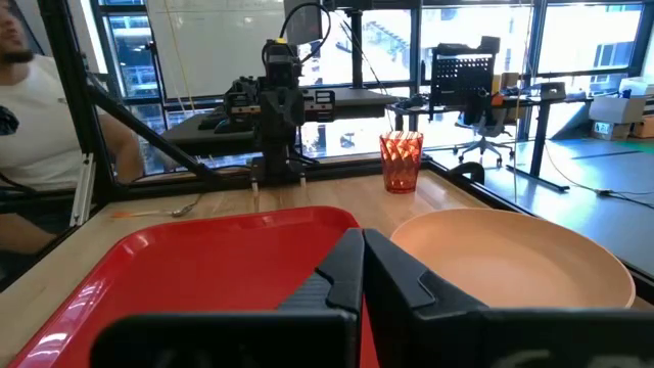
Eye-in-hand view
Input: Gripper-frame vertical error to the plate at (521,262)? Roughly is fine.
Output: Move 19 cm down.
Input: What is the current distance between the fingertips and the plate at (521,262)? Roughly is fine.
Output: 41 cm, roughly.
